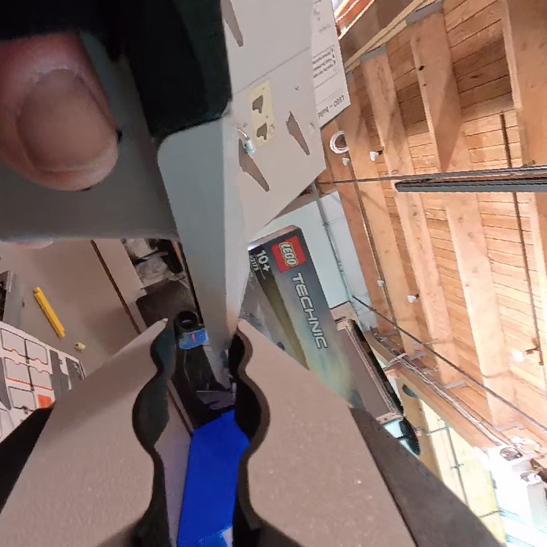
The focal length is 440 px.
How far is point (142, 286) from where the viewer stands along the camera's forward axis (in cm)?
71.0

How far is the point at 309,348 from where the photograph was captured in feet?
2.165

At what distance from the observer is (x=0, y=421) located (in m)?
0.197

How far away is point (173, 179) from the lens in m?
0.088

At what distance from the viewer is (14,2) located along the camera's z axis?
6.6 cm

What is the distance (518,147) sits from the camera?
4300mm

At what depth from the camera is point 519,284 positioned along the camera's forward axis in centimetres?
482.7

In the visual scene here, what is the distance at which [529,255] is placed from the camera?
455.4cm
